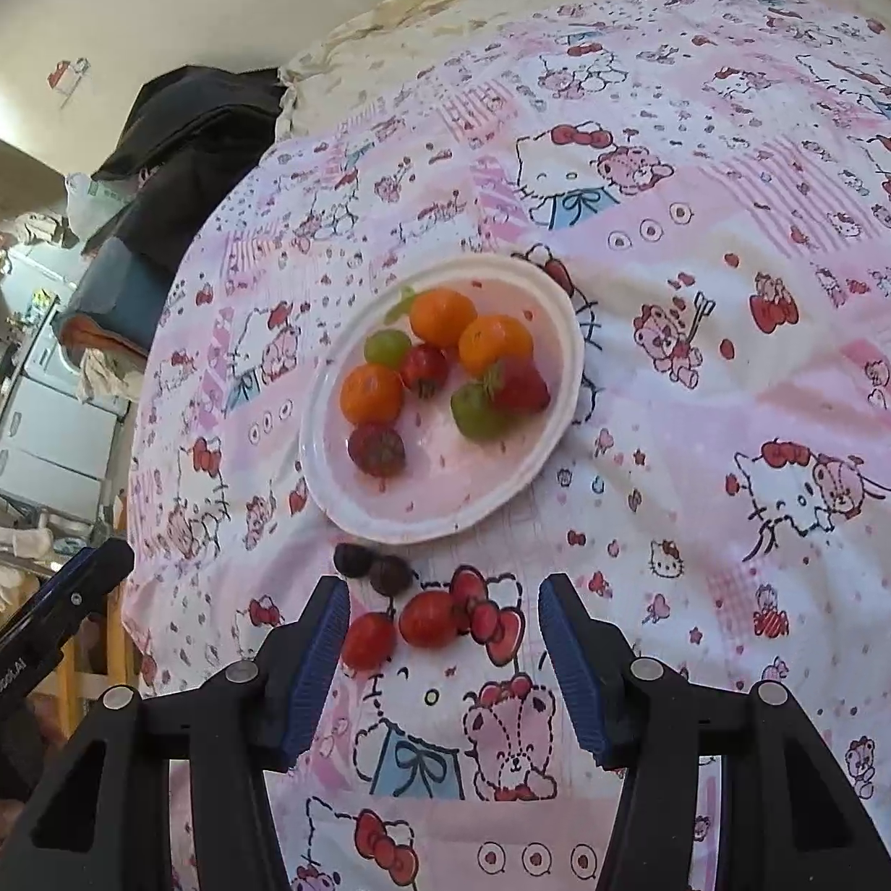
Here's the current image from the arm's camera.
Q: Compute the depth of the small red tomato in camera coordinates. Measure in inches. Reply in plain English.
A: Close to 10.7 inches.
Q: Let's figure out how wide the small red tomato is. Measure in inches. Reply in plain English.
A: Close to 1.1 inches.
Q: what's the real distance the small red tomato @ (424, 367) to the white plate @ (554, 332)
Measure in inches. Reply in plain English.
A: The distance is about 3.2 inches.
